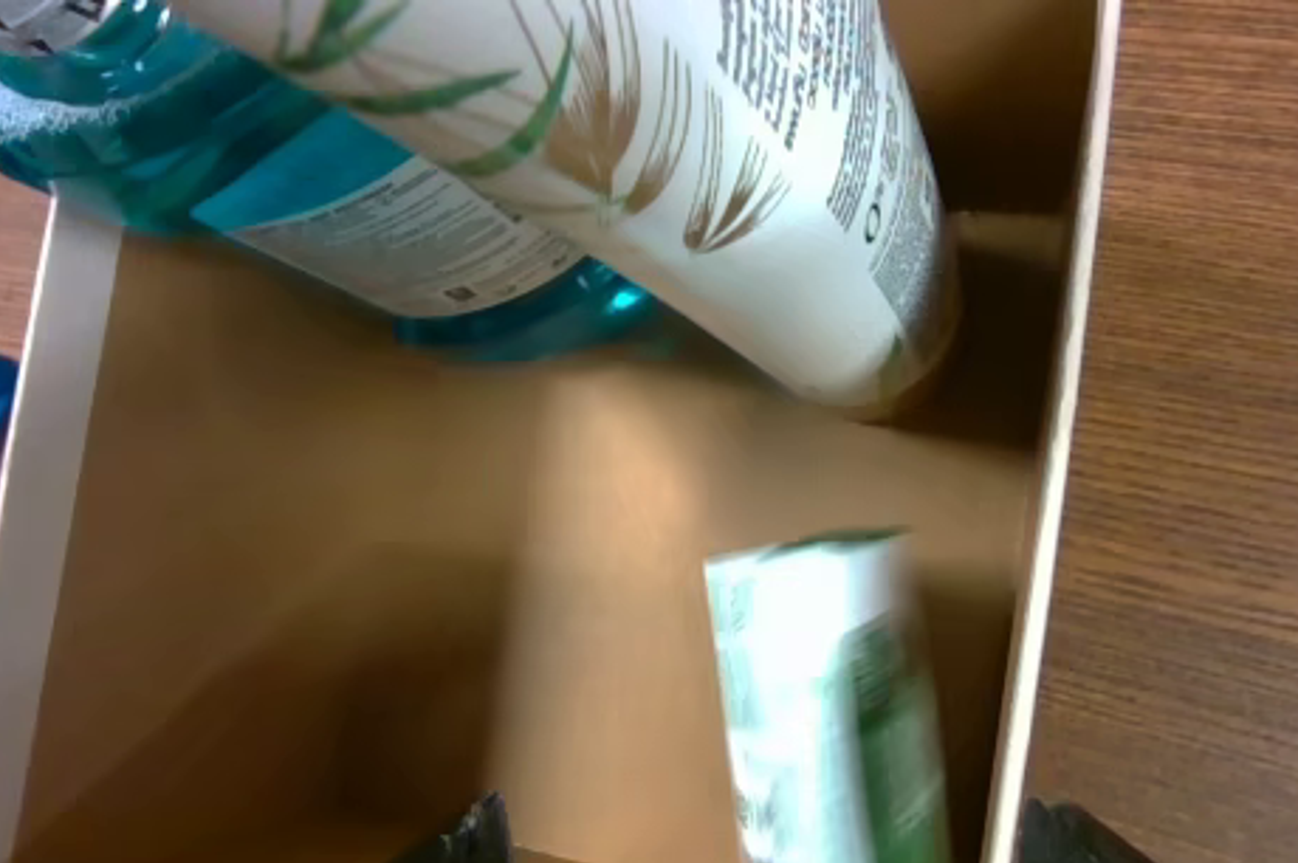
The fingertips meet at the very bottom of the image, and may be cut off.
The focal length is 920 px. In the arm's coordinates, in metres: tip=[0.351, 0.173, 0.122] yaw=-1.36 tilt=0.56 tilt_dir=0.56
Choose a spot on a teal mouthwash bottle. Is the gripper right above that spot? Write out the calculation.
Teal mouthwash bottle: pixel (136, 122)
Spot straight below the gripper: (890, 719)
Offset right in the image ≈ -0.092 m
Offset up in the image ≈ 0.089 m
Image right, in the arm's axes = (cos(yaw), sin(yaw)) = (cos(-1.36), sin(-1.36)) = (0.209, -0.978)
Image up, in the arm's axes = (-sin(yaw), cos(yaw)) = (0.978, 0.209)
Move = offset right · image right + offset up · image up = -0.092 · (0.209, -0.978) + 0.089 · (0.978, 0.209) = (0.068, 0.109) m
Goal = tip + move = (0.351, 0.173) + (0.068, 0.109) = (0.419, 0.282) m
Length of the move = √(0.068² + 0.109²) = 0.128 m
Lined up (within 0.02 m)? 0.128 ≥ 0.02, so no
